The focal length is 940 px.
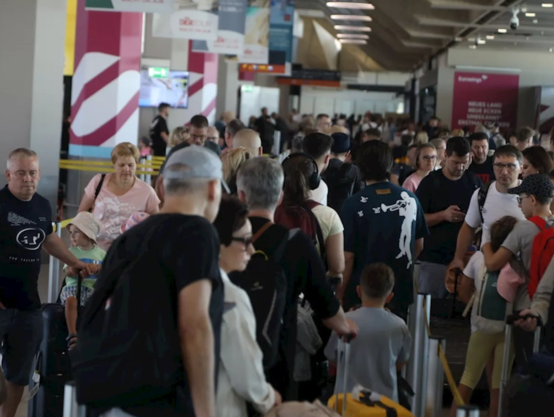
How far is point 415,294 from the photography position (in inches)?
221

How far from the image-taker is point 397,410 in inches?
162

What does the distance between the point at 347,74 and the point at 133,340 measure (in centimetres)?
5910

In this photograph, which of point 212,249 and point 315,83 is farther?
point 315,83

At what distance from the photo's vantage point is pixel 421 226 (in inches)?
231

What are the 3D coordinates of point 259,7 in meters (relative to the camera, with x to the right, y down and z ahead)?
(-0.41, -4.76, 22.30)

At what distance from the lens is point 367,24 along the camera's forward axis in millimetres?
35308

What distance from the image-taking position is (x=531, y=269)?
4.98 m

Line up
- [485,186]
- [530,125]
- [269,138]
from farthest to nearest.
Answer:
1. [530,125]
2. [269,138]
3. [485,186]

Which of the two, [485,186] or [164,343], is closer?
[164,343]

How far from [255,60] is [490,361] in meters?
18.0

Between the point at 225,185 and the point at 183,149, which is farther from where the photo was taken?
the point at 225,185

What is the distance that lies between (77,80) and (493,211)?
9.58 meters

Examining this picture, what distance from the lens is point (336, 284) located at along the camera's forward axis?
5.44m

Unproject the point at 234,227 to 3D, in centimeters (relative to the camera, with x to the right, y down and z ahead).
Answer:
(-15, 7, 343)

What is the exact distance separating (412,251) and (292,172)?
101cm

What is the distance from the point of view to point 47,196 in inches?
466

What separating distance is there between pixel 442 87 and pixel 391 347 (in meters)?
26.8

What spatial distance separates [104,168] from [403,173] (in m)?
4.99

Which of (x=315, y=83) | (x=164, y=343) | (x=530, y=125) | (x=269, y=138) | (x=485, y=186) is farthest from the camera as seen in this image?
(x=315, y=83)

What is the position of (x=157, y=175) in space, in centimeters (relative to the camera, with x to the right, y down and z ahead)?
(-162, -45, 1274)

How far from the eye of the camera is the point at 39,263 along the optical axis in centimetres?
587

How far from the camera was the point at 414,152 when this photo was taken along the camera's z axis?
1116cm
